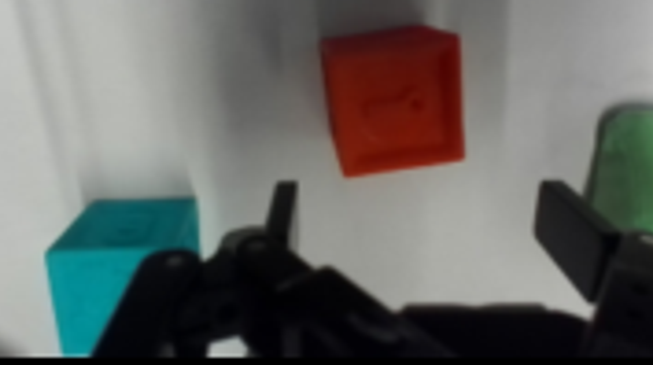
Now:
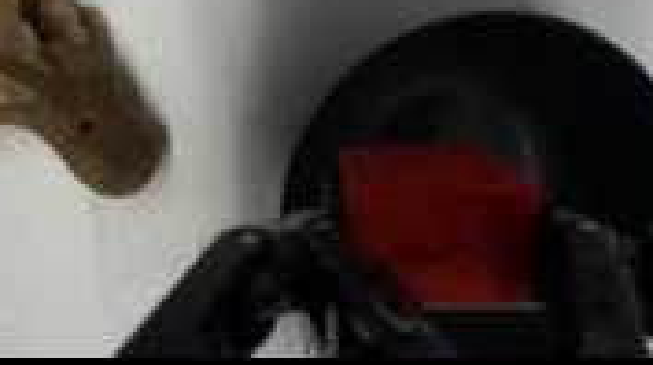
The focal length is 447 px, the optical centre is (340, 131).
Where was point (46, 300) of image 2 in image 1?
out of view
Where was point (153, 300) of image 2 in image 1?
out of view
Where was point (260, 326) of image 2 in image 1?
on the gripper
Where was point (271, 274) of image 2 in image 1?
on the gripper
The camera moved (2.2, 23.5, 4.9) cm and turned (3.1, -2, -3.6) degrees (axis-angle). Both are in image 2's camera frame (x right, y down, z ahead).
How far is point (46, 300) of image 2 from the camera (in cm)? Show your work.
In image 1: out of view, so can't triangulate
Depth ≈ 26.1 cm
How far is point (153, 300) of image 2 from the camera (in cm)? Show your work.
In image 1: out of view, so can't triangulate
Depth ≈ 26.3 cm
